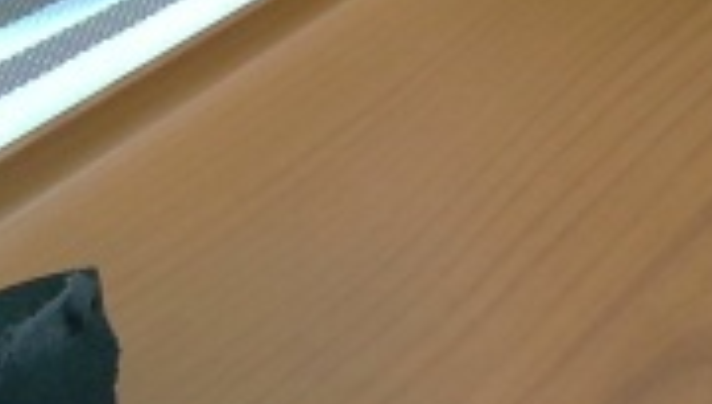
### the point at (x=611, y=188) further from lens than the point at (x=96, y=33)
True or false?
false

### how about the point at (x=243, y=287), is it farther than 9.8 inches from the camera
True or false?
false

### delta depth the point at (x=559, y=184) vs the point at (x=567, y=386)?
1.5 inches

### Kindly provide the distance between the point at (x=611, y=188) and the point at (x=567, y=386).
2.3 inches

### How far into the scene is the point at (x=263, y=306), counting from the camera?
7.1 inches

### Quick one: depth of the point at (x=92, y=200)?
7.8 inches

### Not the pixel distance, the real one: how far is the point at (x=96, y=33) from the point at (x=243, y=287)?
3.8 inches

